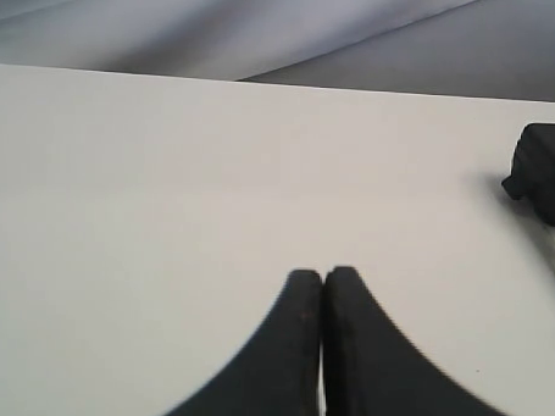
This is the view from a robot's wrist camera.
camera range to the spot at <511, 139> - 59.8 cm
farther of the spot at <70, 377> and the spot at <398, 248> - the spot at <398, 248>
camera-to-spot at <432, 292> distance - 40.8 cm
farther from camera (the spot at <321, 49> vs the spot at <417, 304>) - the spot at <321, 49>
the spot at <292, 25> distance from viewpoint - 92.0 cm
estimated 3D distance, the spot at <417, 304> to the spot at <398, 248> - 5.8 cm
